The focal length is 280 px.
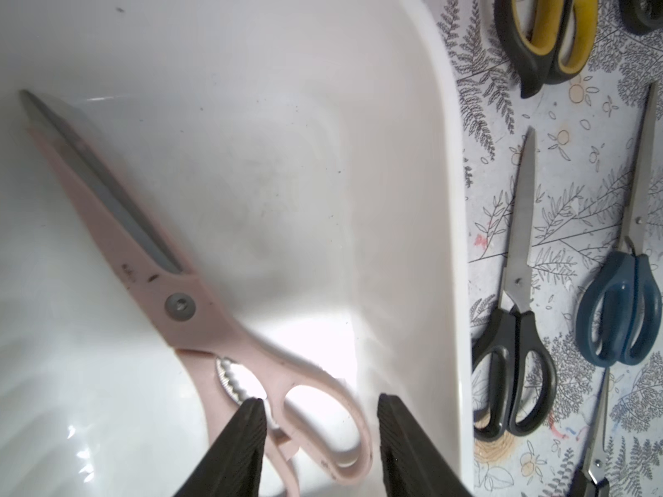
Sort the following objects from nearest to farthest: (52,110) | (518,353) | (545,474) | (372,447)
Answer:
1. (52,110)
2. (372,447)
3. (518,353)
4. (545,474)

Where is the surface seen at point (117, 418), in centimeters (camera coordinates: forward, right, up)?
(11.6, -9.2, -6.9)

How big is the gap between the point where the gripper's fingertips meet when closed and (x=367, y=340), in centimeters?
5.2

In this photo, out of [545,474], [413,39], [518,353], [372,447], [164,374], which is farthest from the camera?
[545,474]

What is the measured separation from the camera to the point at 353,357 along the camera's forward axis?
14.7 centimetres

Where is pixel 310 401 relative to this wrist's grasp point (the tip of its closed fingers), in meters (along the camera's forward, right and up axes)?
(0.049, -0.006, -0.023)

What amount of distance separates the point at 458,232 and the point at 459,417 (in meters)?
0.06

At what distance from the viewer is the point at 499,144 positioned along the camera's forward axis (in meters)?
0.16

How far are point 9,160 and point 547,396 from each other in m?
0.29

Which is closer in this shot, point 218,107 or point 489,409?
point 218,107

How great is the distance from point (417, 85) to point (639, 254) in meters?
0.22

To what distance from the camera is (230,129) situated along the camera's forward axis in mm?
117

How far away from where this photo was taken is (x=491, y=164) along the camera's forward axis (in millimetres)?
164

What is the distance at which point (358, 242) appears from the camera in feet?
0.44

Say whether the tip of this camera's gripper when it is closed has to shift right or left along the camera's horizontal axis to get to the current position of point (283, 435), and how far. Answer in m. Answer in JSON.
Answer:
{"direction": "left", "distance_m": 0.020}

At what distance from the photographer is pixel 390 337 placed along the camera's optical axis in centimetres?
12.6

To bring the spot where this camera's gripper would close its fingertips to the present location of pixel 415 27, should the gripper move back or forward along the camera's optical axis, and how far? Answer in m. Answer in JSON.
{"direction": "back", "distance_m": 0.027}

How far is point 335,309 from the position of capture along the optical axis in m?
0.14

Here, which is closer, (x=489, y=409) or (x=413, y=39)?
(x=413, y=39)

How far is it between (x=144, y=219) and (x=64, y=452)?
9.7 centimetres

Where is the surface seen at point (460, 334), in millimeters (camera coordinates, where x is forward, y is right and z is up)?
(88, 39, -25)

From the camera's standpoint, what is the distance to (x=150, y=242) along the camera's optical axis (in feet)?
0.36

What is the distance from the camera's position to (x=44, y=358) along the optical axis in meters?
0.10

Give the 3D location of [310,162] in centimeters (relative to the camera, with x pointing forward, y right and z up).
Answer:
(12.8, -1.0, 3.7)

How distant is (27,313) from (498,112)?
237 mm

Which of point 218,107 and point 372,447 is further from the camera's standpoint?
point 372,447

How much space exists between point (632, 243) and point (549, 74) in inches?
4.89
